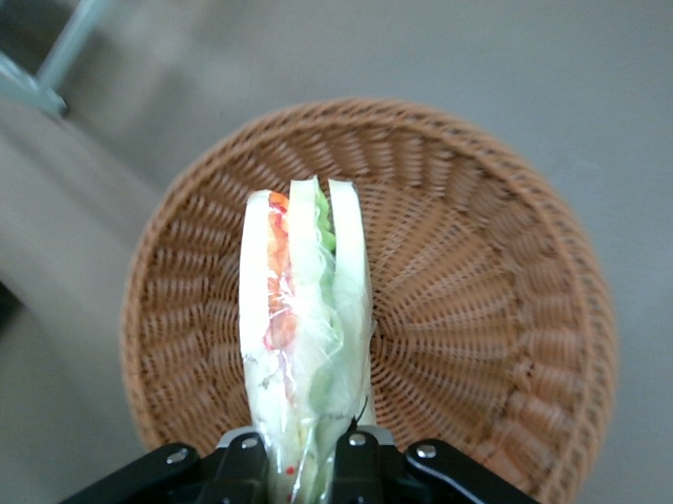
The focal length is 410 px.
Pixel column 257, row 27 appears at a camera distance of 0.30 meters.
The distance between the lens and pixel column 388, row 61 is 0.29 meters.
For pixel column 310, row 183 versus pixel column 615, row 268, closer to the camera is pixel column 310, row 183.
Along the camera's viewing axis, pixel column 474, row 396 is 0.27 meters out.
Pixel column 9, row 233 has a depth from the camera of 0.34 meters.
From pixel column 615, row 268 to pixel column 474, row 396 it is 0.13 meters.
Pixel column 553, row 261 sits 0.23 meters from the camera.
